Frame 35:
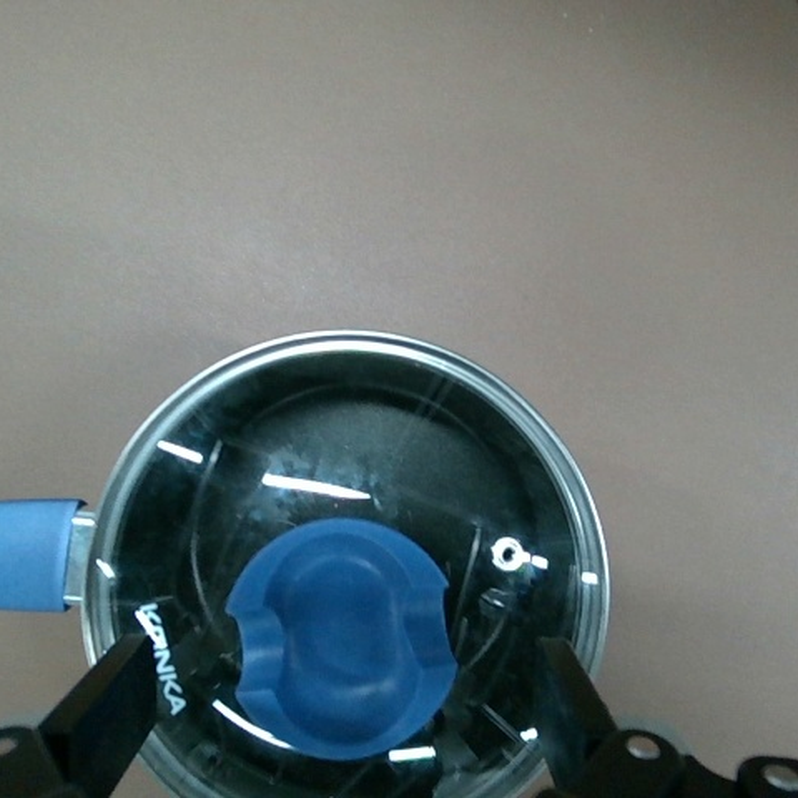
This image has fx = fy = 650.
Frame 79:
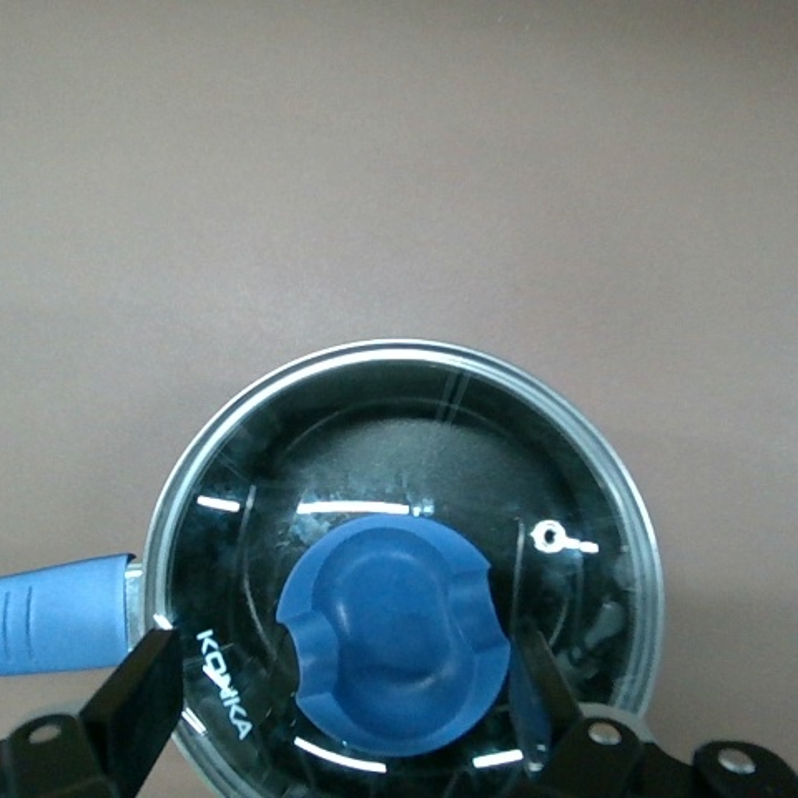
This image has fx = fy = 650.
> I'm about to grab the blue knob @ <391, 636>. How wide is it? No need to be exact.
roughly 2 in
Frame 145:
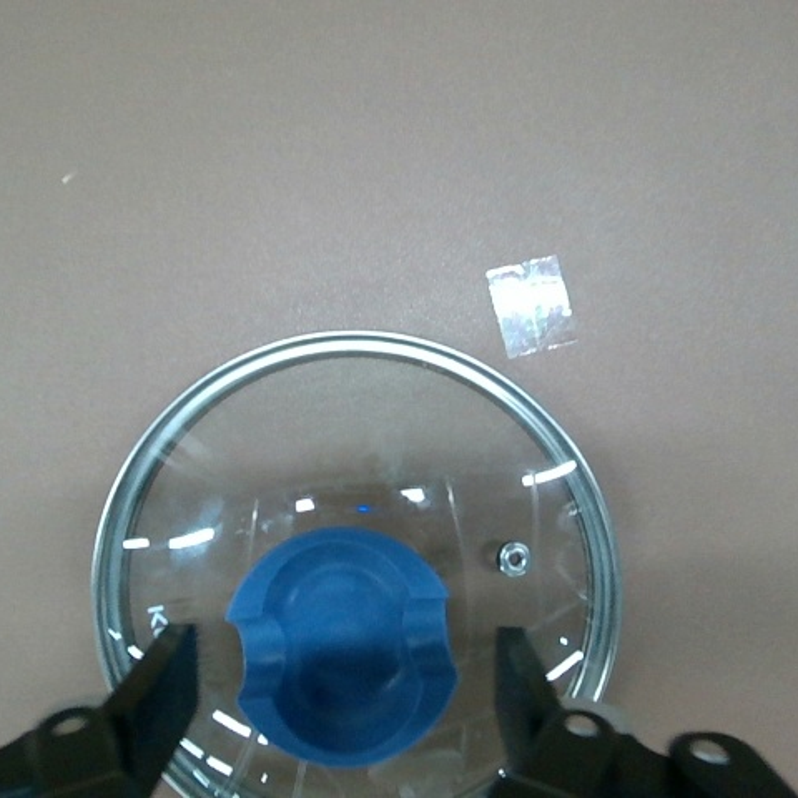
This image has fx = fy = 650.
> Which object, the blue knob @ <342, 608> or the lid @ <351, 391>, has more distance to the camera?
the lid
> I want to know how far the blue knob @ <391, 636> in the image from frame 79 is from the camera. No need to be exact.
roughly 7 in
